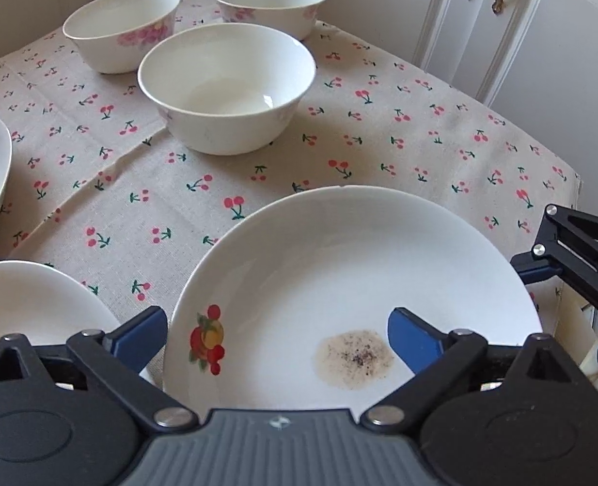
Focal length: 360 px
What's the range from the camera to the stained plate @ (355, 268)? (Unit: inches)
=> 7.1 in.
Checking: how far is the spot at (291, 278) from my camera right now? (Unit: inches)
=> 6.8 in.
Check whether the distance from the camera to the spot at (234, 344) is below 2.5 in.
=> No.
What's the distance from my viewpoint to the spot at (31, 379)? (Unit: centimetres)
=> 6.2 cm.
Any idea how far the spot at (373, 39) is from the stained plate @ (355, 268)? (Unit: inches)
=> 27.5 in.
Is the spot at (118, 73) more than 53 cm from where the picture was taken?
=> No.
